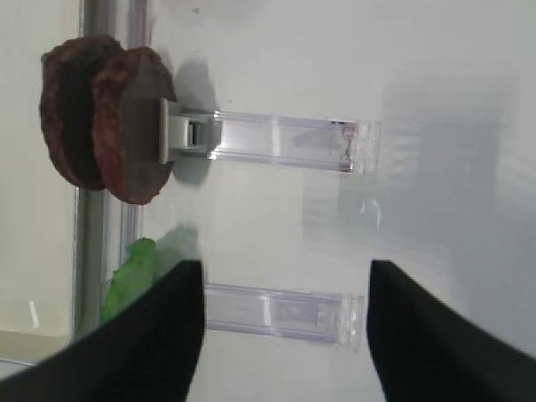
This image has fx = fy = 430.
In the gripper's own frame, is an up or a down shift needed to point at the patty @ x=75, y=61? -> Up.
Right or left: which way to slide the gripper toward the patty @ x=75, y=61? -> Left.
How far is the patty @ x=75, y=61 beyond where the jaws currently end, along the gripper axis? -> 0.128 m.
